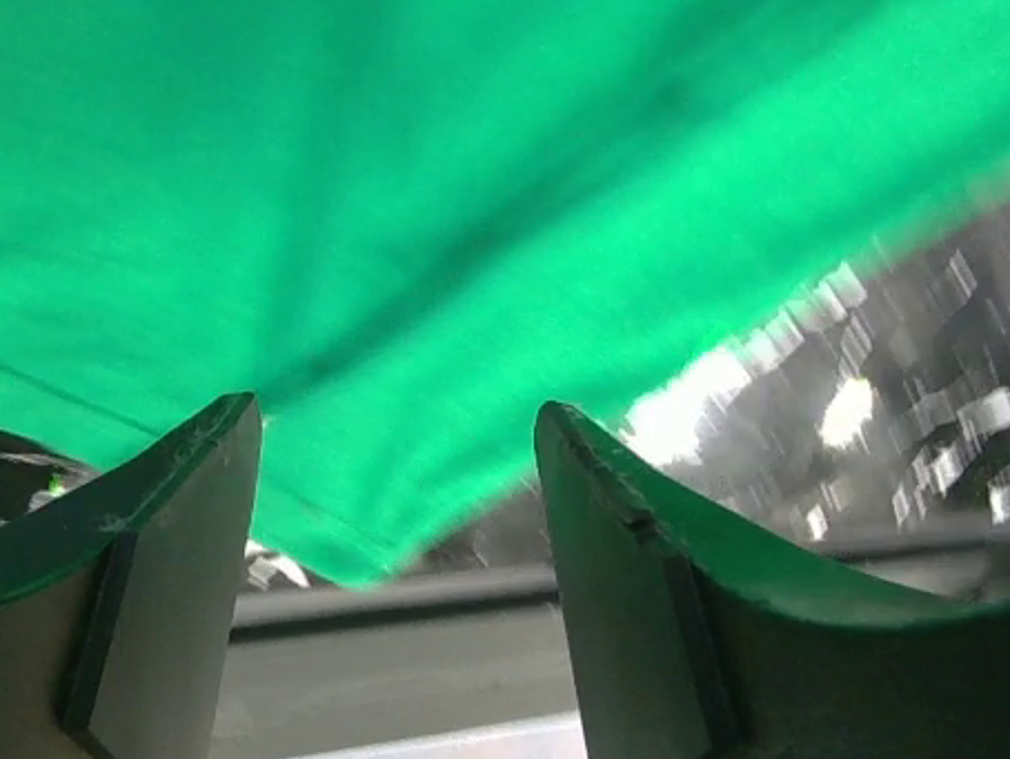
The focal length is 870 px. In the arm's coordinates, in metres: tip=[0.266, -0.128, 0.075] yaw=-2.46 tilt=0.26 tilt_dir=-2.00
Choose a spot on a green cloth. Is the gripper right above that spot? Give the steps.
Green cloth: at (408, 103)
Where the gripper would land: (335, 198)
Offset right in the image ≈ 0.016 m
Offset up in the image ≈ 0.023 m
Image right, in the arm's axes = (cos(yaw), sin(yaw)) = (cos(-2.46), sin(-2.46)) = (-0.777, -0.630)
Image up, in the arm's axes = (-sin(yaw), cos(yaw)) = (0.630, -0.777)
Move = offset right × image right + offset up × image up = 0.016 × (-0.777, -0.630) + 0.023 × (0.630, -0.777) = (0.002, -0.028) m
Target = tip + move = (0.266, -0.128) + (0.002, -0.028) = (0.268, -0.156) m
Length of the move = √(0.002² + (-0.028)²) = 0.028 m
Lined up (within 0.02 m)? 0.028 ≥ 0.02, so no
